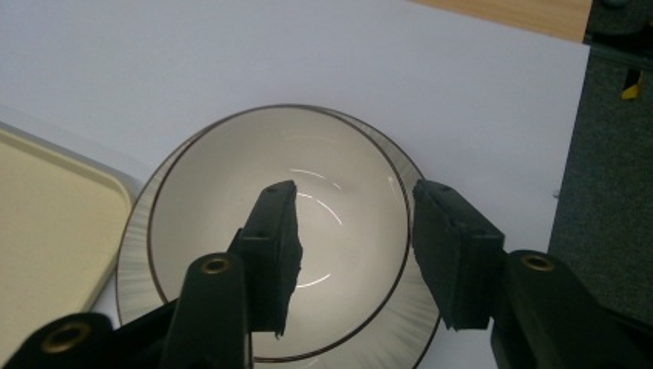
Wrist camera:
The range from the camera to the plate at 141,238 is 19 cm.
The front-to-back separation from the tray at 45,224 back to point 96,101 is 4 cm.
In this photo, of point 136,67 and the bowl at 346,241, the one closer to the camera is the bowl at 346,241.
Out of point 82,204 and point 240,48, closest to the camera is point 82,204.
Looking through the camera, point 494,62 is about 25 cm away.
The camera sees point 490,184 at a depth of 22 cm.
The 3D distance between the tray at 45,224 and the bowl at 346,241 comes to 21 cm.
